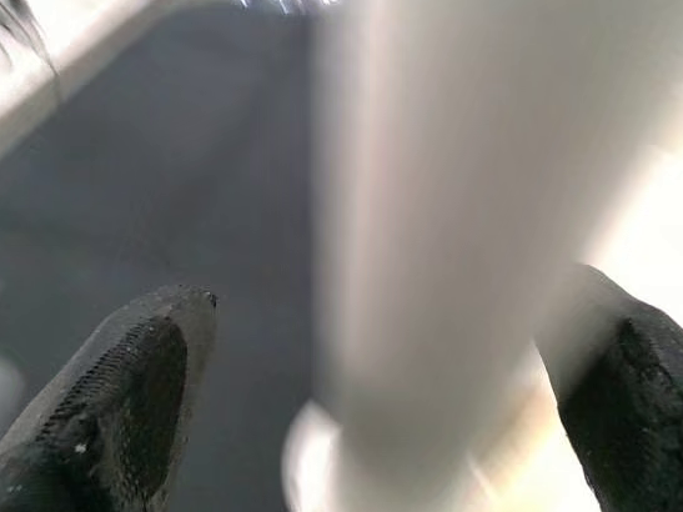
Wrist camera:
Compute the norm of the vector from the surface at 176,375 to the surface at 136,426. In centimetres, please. 1.2 cm
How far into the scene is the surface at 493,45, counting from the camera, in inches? 2.5 in
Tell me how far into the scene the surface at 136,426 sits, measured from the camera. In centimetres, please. 6.8 cm
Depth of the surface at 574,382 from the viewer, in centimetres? 8.4 cm
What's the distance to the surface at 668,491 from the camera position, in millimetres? 67 mm
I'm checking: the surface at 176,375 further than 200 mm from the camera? nope
